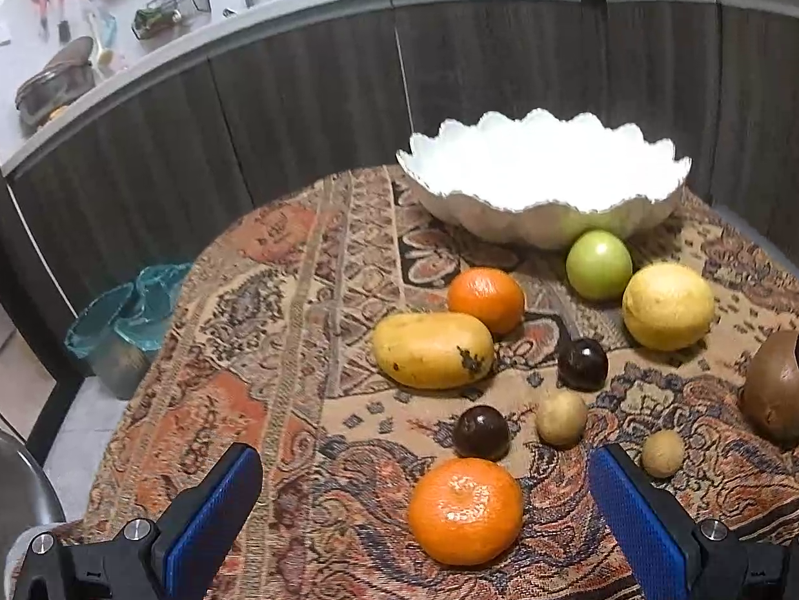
**If the white scalloped bowl located at [539, 181] were nudged toward the picture's centre line, which way would it travel, left or right?**
Left.

**To protect a centred gripper from the dark purple round fruit located at [582, 358], on which side should a bumper pad go, right or left?**
Right.

**After rotating the picture a whole turn, is the dark purple round fruit located at [582, 358] on the right or left of the mango located at [442, 350]?**
Right.

